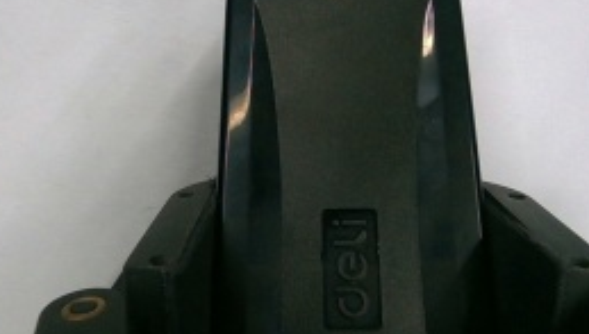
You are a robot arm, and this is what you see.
Q1. What's the distance to the point at (324, 280) from the camera position in meters? Just the number.
A1. 0.074

Q2. which of the point at (346, 62) and the point at (180, 294) does the camera see from farther away
A2. point at (346, 62)

Q3. Of the point at (453, 294) and the point at (119, 92), which has the smaller depth?
A3. point at (453, 294)

